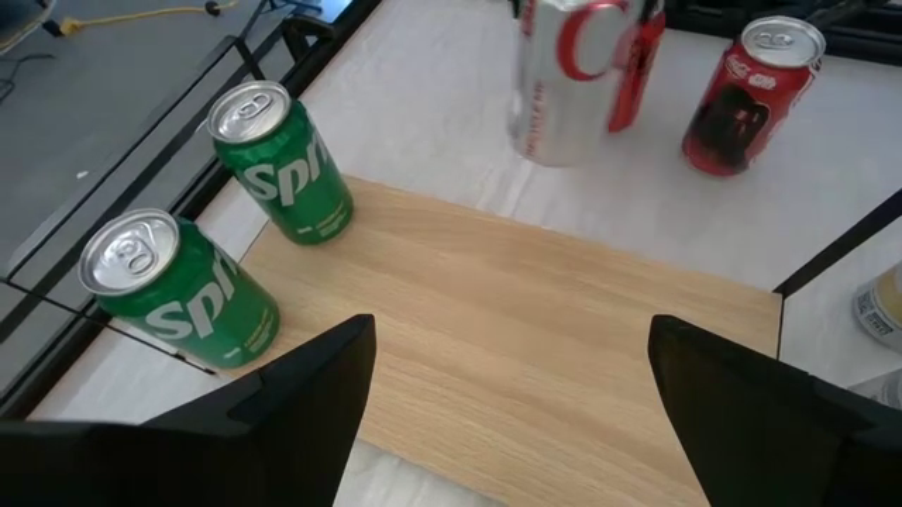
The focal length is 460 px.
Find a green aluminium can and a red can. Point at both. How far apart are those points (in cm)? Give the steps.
Green aluminium can: pixel (161, 276), depth: about 24.1 cm
Red can: pixel (765, 75), depth: about 33.9 cm
Gap across the image: about 41.7 cm
Depth gap = 33.9 - 24.1 = 9.8 cm
Distance = sqrt(gap across the image^2 + depth gap^2) = sqrt(41.7^2 + 9.8^2) = 42.8 cm
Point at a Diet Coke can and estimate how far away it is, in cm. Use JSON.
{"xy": [578, 34], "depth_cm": 24.2}
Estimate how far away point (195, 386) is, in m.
0.39
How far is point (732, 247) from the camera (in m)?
0.40
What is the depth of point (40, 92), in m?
2.39
